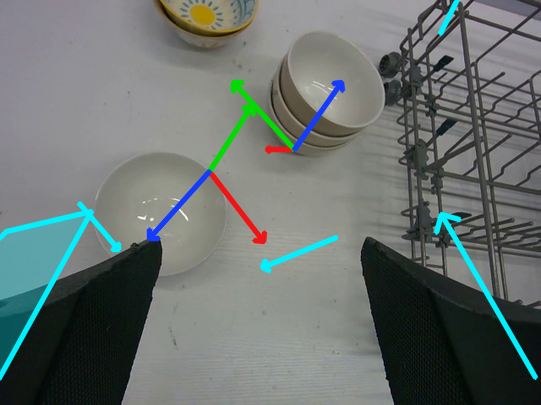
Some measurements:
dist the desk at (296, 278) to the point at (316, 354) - 8 cm
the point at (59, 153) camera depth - 35 cm
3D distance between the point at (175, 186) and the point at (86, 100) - 15 cm
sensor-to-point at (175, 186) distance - 34 cm
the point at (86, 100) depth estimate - 37 cm
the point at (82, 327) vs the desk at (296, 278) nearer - the point at (82, 327)
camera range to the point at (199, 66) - 42 cm
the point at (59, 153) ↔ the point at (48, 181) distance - 3 cm
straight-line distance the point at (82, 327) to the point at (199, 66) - 39 cm
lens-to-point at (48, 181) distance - 34 cm
